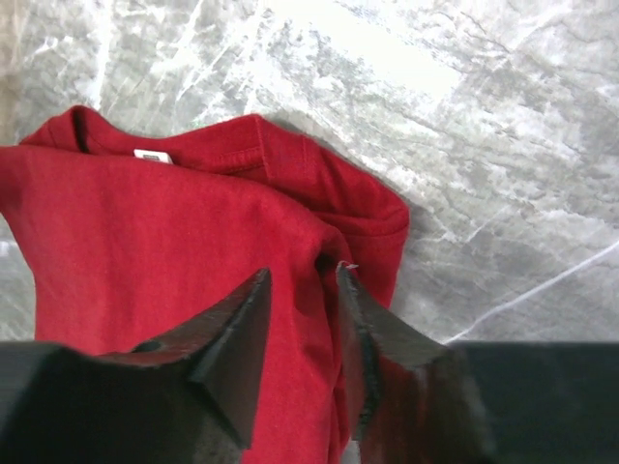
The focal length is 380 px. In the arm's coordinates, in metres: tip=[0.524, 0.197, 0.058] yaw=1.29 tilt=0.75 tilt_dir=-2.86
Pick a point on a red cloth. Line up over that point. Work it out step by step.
Red cloth: pixel (132, 242)
Going straight down, the gripper lands at: (304, 276)
Offset right in the picture ≈ -0.126 m
Offset up in the picture ≈ -0.008 m (measured parallel to the ground, though from here the point appears above the landing spot)
Picture right, in the arm's axes = (cos(yaw), sin(yaw)) = (cos(1.29), sin(1.29)) = (0.277, 0.961)
Picture up, in the arm's axes = (-sin(yaw), cos(yaw)) = (-0.961, 0.277)
Move = offset right * picture right + offset up * picture up = -0.126 * (0.277, 0.961) + (-0.008) * (-0.961, 0.277) = (-0.027, -0.123) m
Goal = tip + move = (0.524, 0.197) + (-0.027, -0.123) = (0.497, 0.074) m
Distance to move = sqrt((-0.027)^2 + (-0.123)^2) = 0.126 m
Lined up already (within 0.02 m)? 0.126 >= 0.02, so no
